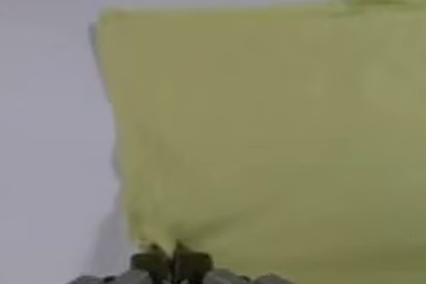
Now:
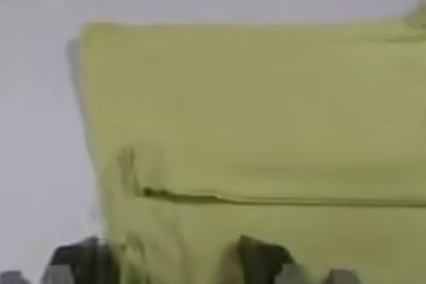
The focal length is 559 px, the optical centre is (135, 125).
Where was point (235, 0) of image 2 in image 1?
out of view
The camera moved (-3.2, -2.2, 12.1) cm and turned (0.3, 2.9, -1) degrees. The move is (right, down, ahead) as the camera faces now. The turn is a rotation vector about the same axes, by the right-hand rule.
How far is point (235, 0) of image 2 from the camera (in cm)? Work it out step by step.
Same point in image 1: out of view, so can't triangulate
Depth ≈ 49.1 cm
